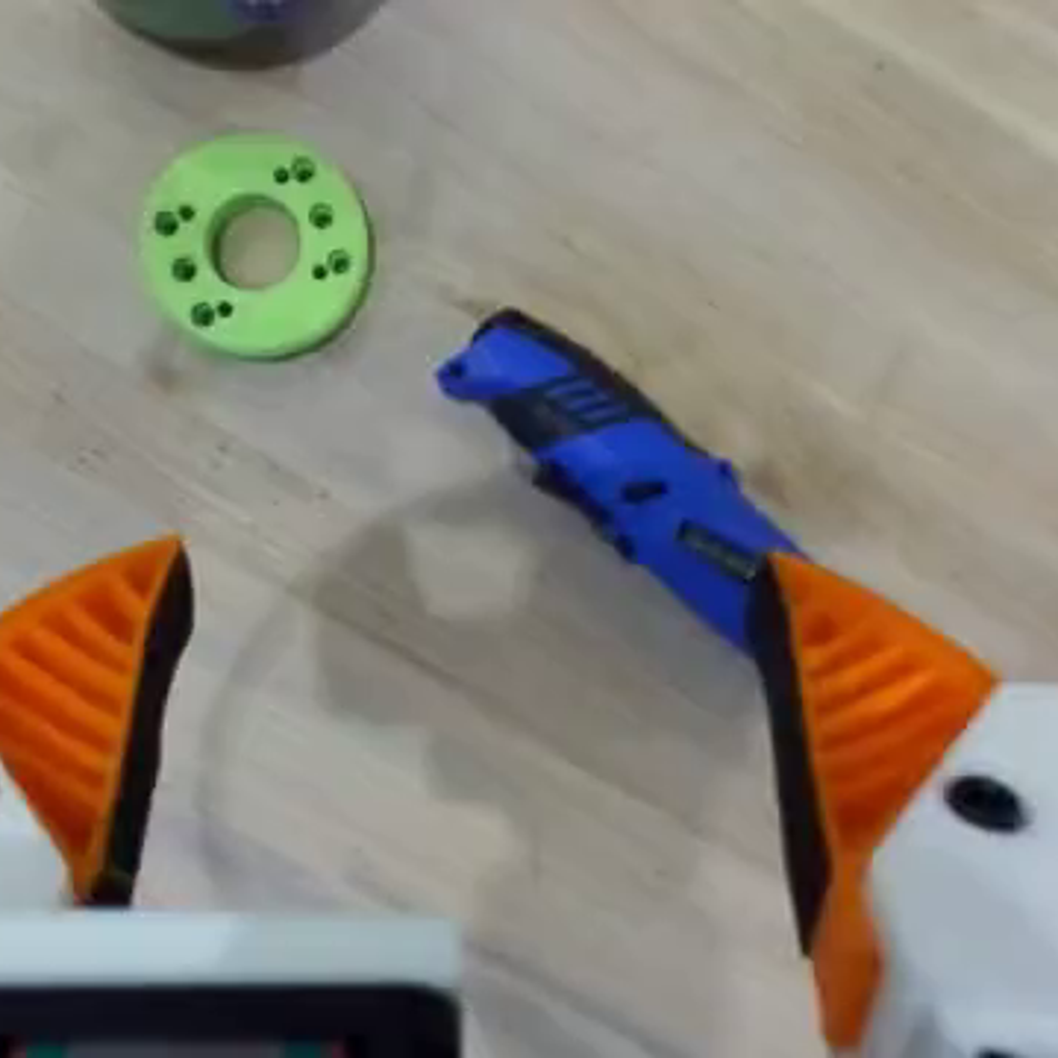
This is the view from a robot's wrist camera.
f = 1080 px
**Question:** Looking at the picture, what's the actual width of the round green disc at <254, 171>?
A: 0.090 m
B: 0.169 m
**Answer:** A

